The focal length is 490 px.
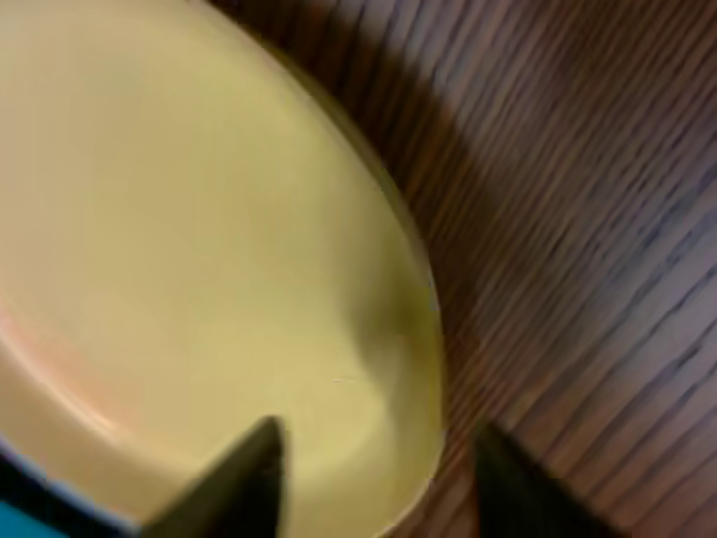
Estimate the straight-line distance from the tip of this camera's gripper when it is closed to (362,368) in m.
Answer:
0.051

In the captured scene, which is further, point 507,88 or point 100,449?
point 100,449

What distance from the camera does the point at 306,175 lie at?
0.125 meters

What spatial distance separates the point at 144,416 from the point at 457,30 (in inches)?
6.48

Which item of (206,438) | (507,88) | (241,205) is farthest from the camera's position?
(206,438)

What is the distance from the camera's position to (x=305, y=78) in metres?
0.118

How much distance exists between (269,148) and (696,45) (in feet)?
0.321

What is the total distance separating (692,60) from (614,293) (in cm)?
5.5

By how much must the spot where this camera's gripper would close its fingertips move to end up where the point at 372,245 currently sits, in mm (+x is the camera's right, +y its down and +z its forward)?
(0, -41, 34)

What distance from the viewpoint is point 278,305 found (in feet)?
0.474

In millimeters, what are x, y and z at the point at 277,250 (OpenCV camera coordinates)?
(-23, -5, 137)

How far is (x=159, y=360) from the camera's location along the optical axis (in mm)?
167

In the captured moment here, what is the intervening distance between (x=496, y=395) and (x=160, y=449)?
0.414 ft

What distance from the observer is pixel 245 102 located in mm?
121

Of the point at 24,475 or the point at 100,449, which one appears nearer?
the point at 100,449

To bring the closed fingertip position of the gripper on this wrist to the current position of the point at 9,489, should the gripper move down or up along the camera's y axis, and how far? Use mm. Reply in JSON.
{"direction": "down", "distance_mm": 69}

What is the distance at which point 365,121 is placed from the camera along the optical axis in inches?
4.71

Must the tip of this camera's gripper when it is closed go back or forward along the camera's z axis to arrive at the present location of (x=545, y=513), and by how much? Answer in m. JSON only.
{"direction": "back", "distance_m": 0.036}

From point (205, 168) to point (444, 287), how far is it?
0.237ft

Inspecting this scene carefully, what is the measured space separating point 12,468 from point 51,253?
0.130 meters

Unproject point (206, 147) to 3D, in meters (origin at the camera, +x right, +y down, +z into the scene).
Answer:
(-0.040, -0.032, 0.129)

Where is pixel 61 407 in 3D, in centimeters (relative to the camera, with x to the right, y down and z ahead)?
(-11.2, 5.2, 18.6)

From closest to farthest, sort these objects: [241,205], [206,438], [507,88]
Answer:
[507,88], [241,205], [206,438]

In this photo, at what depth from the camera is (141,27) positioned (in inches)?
4.71

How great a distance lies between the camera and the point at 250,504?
6.4 cm

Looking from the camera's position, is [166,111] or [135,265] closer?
[166,111]

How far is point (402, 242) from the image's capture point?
126mm
